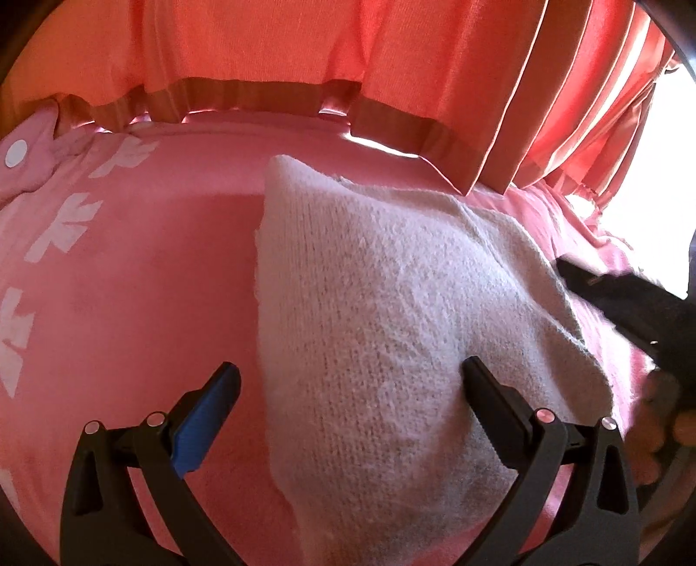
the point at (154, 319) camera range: 0.14 m
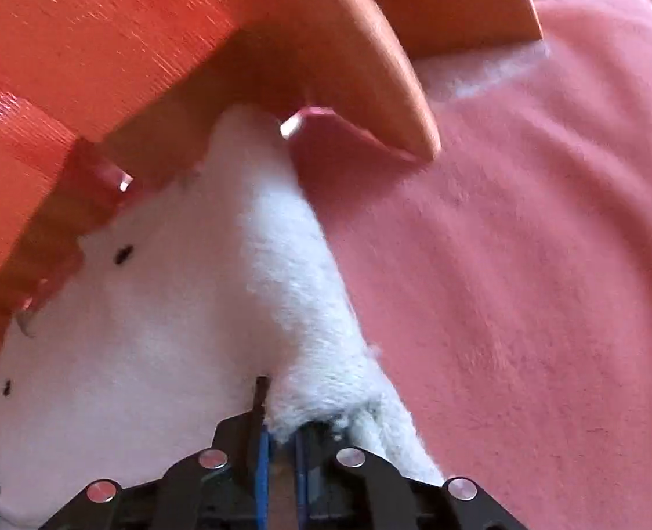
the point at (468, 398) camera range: 0.10 m
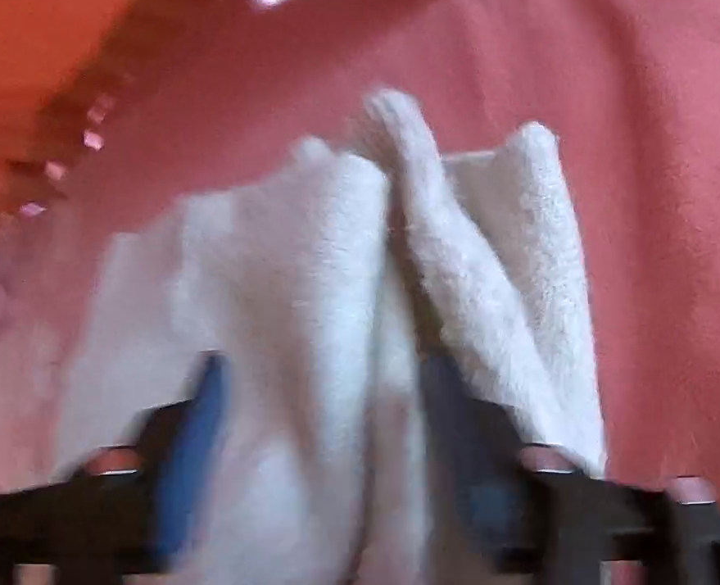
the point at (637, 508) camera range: 0.07 m
